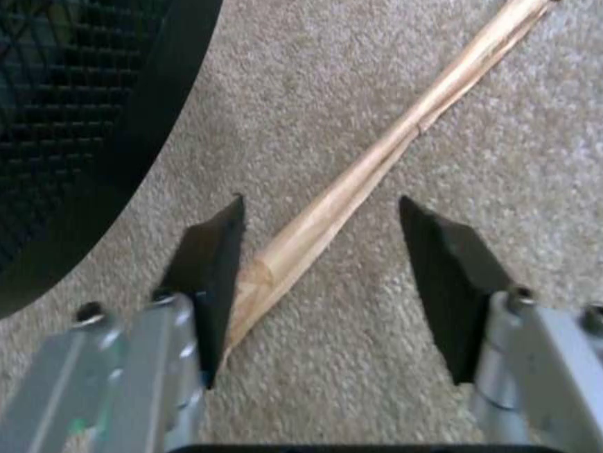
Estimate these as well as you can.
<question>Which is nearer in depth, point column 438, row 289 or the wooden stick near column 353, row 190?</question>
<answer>point column 438, row 289</answer>
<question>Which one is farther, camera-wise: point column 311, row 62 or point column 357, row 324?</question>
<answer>point column 311, row 62</answer>
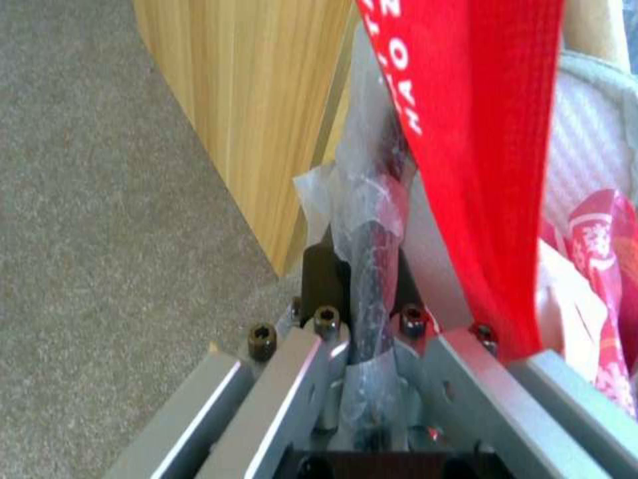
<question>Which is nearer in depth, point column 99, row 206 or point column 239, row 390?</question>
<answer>point column 239, row 390</answer>
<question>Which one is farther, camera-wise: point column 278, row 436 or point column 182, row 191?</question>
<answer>point column 182, row 191</answer>
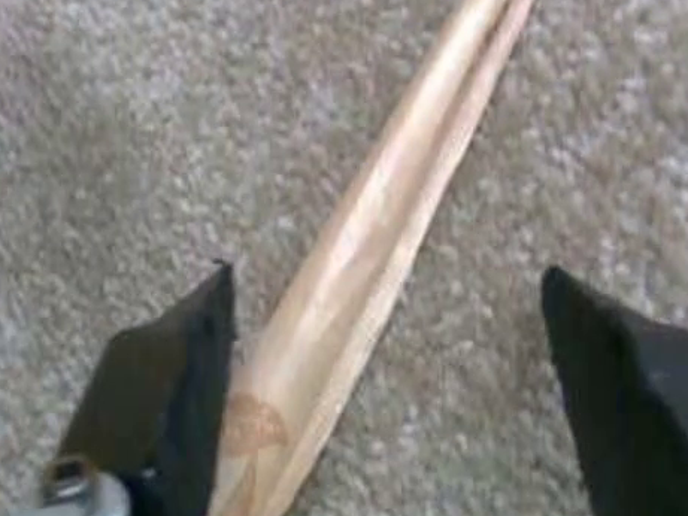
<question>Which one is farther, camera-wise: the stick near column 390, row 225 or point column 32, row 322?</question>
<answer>point column 32, row 322</answer>
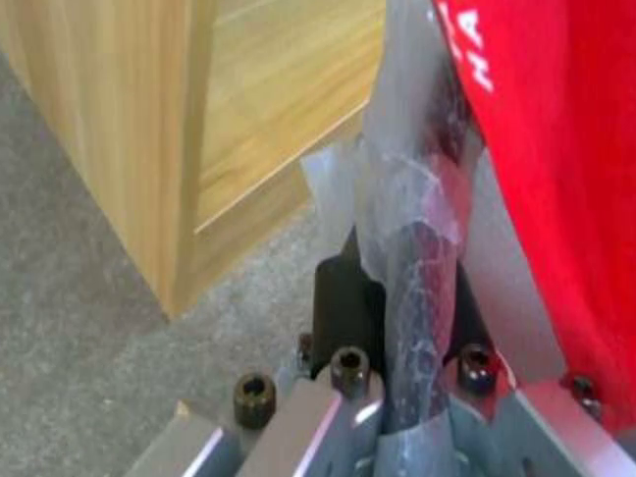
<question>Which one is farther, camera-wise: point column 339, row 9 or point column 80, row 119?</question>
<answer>point column 339, row 9</answer>
